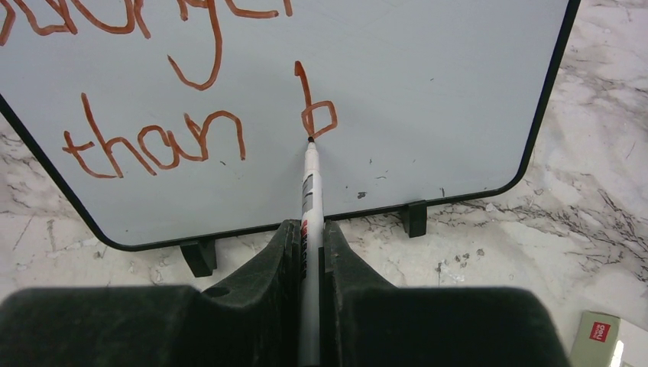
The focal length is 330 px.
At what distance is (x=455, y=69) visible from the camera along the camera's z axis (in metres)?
0.182

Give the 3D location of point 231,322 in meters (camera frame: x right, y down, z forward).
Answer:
(-0.013, 0.019, 0.045)

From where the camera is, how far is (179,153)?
19.7cm

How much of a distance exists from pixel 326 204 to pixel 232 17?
127mm

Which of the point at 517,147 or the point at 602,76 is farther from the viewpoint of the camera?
the point at 602,76

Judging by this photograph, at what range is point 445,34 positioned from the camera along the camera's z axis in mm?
170

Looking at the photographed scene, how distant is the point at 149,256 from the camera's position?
256 millimetres

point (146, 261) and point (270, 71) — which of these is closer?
point (270, 71)

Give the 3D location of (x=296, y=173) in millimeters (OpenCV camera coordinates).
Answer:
(-19, -8, 214)

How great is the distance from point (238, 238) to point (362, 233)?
0.319 feet

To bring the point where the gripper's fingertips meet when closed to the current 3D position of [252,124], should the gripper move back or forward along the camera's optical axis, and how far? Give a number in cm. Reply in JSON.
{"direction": "forward", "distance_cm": 4.1}

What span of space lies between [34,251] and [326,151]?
246mm

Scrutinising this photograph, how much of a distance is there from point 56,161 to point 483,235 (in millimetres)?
293

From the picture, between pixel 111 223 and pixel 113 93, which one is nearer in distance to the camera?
pixel 113 93

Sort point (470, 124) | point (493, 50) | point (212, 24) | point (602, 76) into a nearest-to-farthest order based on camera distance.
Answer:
point (212, 24) < point (493, 50) < point (470, 124) < point (602, 76)

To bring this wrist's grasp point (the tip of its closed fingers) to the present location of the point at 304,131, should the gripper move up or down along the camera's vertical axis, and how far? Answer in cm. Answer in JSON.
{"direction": "up", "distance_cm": 5.1}

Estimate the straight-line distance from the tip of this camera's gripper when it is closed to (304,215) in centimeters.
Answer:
0.7

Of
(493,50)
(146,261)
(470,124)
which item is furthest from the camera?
(146,261)

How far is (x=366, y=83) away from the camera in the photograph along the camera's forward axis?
18.3 centimetres

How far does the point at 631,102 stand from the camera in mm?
289

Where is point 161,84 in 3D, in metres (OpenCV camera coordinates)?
(-0.086, -0.053, 0.172)

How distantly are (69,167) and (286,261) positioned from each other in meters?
0.174

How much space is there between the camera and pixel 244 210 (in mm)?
227

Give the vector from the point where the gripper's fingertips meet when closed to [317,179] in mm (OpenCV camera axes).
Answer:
(1, -22, 18)

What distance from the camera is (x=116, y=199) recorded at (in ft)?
0.694

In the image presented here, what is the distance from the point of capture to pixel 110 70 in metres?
0.165

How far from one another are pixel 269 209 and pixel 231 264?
0.201 ft
